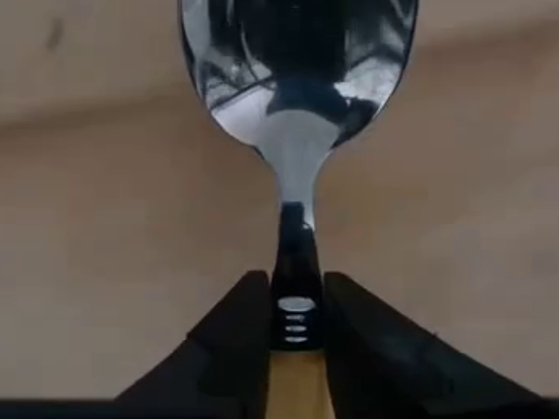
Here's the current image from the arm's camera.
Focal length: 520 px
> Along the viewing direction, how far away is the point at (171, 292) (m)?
0.134 m
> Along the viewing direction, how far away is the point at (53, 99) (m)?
0.124 m
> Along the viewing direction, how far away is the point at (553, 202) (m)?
0.136 m
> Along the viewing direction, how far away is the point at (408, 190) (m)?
0.133 m
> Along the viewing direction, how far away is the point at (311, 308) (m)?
0.098 m
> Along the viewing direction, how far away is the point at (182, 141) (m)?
0.128 m
